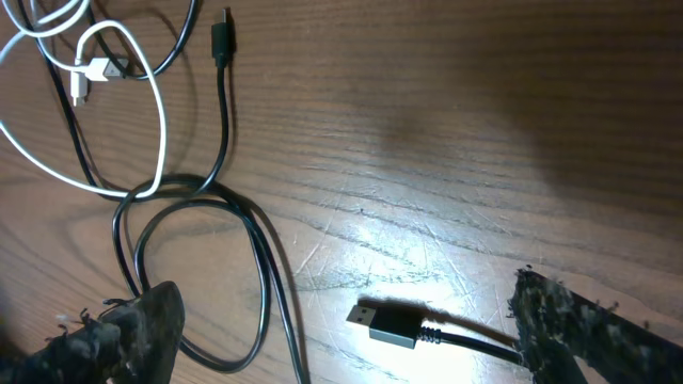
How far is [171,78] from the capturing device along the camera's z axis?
19.6 centimetres

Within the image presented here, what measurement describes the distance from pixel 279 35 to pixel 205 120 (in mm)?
63

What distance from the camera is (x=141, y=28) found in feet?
0.65

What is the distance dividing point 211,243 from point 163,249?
0.141 feet

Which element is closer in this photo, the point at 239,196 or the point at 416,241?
the point at 416,241

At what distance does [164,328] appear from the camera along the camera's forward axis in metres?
0.09

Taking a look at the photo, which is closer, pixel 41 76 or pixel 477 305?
pixel 477 305

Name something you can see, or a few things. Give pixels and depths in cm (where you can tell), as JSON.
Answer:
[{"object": "black cable", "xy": [223, 107]}, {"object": "USB plug", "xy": [384, 322], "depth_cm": 16.1}]

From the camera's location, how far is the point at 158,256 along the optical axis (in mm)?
228

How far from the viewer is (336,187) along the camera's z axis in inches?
6.52

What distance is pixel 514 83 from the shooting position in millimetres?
128

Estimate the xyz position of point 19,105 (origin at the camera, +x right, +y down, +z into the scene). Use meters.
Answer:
(-0.244, -0.066, 0.263)

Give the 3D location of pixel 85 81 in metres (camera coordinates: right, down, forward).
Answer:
(-0.168, -0.072, 0.227)

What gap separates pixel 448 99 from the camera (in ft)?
0.45

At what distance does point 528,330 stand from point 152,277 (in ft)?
0.75

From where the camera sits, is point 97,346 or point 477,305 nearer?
point 97,346

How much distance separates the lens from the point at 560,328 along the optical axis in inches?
3.00

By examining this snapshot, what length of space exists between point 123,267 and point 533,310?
25.3 centimetres
